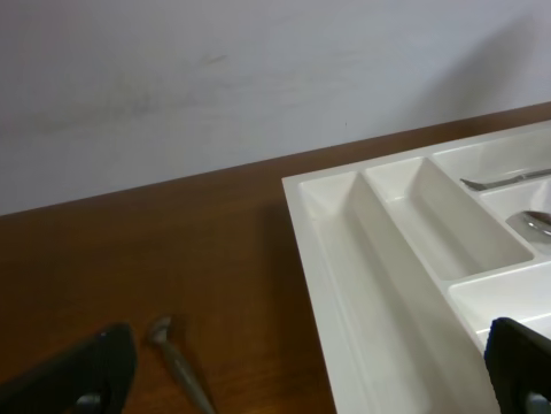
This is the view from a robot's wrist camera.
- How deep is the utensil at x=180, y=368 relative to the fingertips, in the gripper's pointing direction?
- 5.3 in
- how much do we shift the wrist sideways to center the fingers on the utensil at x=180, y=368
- left: 4.1 in
